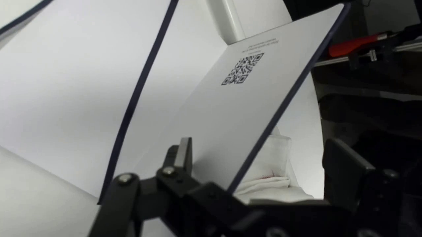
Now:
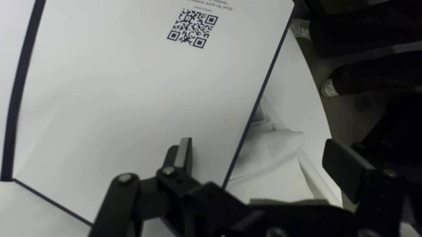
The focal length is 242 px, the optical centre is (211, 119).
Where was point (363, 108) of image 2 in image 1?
[340, 135]
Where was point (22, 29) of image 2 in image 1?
[130, 86]
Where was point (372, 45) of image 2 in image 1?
[364, 86]
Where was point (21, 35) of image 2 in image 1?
[129, 90]
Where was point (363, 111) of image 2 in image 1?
[339, 137]
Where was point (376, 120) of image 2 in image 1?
hidden
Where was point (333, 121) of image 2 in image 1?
hidden
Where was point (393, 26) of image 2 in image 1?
[386, 76]
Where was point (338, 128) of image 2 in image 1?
hidden
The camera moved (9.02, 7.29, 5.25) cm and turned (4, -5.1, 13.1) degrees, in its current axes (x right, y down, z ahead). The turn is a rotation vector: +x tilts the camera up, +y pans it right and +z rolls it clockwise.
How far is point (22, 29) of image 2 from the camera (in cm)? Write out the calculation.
Same point in image 1: (130, 86)
Lens distortion: small
Corrected for the turn = (130, 86) rotated by (-4, 5.1, -13.1) degrees = (150, 120)
Parallax in x = 150 - 22 = 128 px
Pixels from centre = 150 - 211 = -61 px
Depth = (focal length * move right - pixels from centre * move ahead) / parallax = (242 * 9.02 - (-61) * 5.25) / 128 = (2182.84 - (-320.25)) / 128 = 2503.09 / 128 = 19.6 cm
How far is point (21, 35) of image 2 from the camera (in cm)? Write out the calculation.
Same point in image 1: (129, 90)
Lens distortion: small
Corrected for the turn = (129, 90) rotated by (-4, 5.1, -13.1) degrees = (150, 124)
Parallax in x = 150 - 21 = 129 px
Pixels from centre = 150 - 211 = -61 px
Depth = (focal length * move right - pixels from centre * move ahead) / parallax = (242 * 9.02 - (-61) * 5.25) / 129 = (2182.84 - (-320.25)) / 129 = 2503.09 / 129 = 19.4 cm
